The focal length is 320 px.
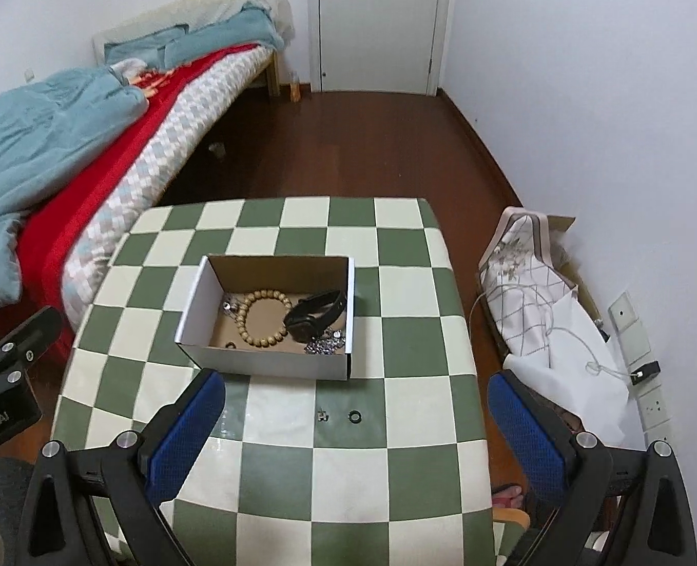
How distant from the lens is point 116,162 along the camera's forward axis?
0.587m

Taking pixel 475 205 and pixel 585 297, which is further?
pixel 475 205

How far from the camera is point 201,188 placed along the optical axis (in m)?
1.307

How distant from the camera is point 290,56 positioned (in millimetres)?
1790

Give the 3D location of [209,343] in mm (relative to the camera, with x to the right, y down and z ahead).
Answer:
(-173, 75, 362)

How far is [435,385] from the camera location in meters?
0.339

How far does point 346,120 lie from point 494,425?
1.714 metres

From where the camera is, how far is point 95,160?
0.593 meters

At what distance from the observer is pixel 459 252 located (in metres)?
1.078

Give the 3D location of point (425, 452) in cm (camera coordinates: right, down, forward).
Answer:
(8.0, 17.8, 29.2)

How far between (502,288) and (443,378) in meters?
0.471

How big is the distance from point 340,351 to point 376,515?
7.49 inches

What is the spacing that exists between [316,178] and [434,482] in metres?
1.262

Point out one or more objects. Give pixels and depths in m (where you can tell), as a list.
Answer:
- black watch band (314, 317)
- small black ring (354, 416)
- wooden bead bracelet (262, 317)
- open cardboard box (266, 360): 0.307 m
- small earring (323, 415): 0.316 m
- closed door (378, 9): 1.512 m

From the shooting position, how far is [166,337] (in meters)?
0.369

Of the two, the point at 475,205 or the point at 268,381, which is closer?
the point at 268,381

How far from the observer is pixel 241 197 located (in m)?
1.255

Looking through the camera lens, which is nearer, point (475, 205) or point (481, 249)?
point (481, 249)
